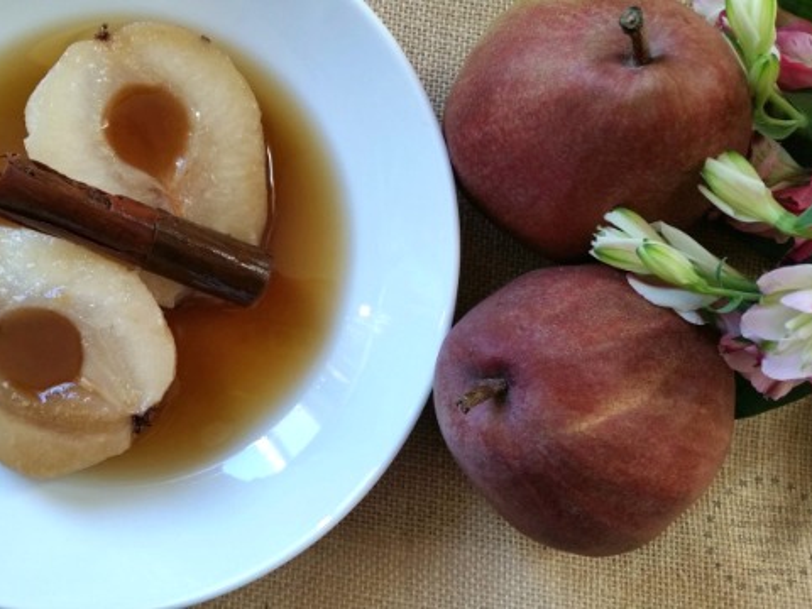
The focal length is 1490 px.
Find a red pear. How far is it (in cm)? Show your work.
Position in the image: (584, 410)
Edges: (452, 329), (709, 484)
Size in the image = √((709 - 452)² + (484 - 329)²) = 300 px
Actual size ≈ 7.3 cm
Distance = focal length × actual size / size in the image = 1490 × 7.3 / 300 = 36.3 cm
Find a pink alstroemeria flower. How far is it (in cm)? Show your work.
Position in the image: (748, 359)
Edges: (719, 322), (780, 398)
Size in the image = √((780 - 719)² + (398 - 322)²) = 97 px
Actual size ≈ 2.4 cm
Distance = focal length × actual size / size in the image = 1490 × 2.4 / 97 = 36.9 cm
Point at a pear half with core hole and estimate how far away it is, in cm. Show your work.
Position in the image: (158, 131)
Edges: (56, 63), (266, 202)
Size in the image = √((266 - 56)² + (202 - 63)²) = 252 px
Actual size ≈ 7.0 cm
Distance = focal length × actual size / size in the image = 1490 × 7.0 / 252 = 41.4 cm
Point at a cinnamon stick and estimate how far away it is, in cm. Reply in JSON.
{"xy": [127, 230], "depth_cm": 39.8}
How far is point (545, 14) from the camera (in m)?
0.370
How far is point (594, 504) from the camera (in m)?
0.362
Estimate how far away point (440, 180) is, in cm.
39.4
